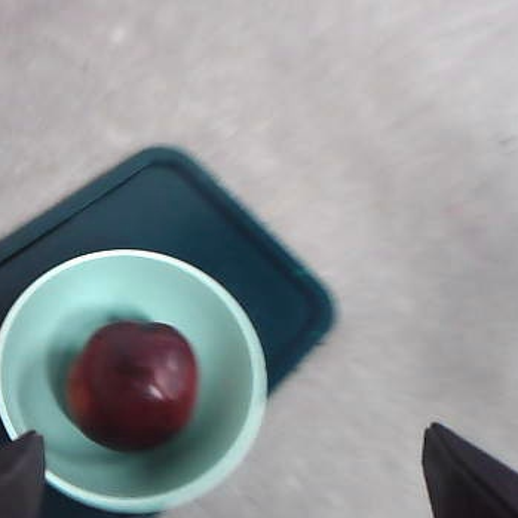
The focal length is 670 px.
**narrower than 5.1 inches, the plum near (132, 386)? (Y/N)**
Y.

**Could you estimate how far the plum near (132, 386) is from the camera? Tell me briefly.**
12.0 inches from the camera.

